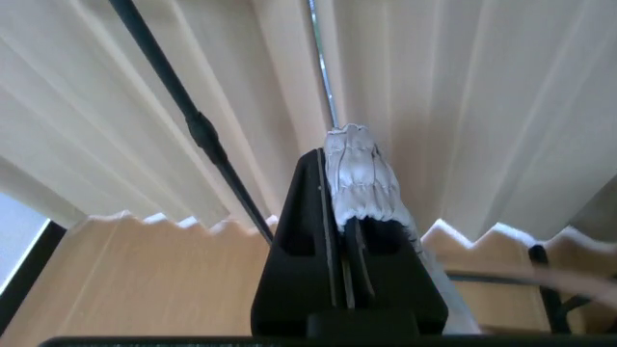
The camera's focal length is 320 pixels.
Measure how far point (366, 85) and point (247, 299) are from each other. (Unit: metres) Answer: 0.889 metres
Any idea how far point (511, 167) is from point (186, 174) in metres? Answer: 0.951 metres
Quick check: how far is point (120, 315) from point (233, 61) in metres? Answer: 1.148 metres
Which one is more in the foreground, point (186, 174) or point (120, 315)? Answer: point (186, 174)
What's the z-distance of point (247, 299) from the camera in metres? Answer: 1.163 metres
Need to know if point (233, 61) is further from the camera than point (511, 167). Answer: no
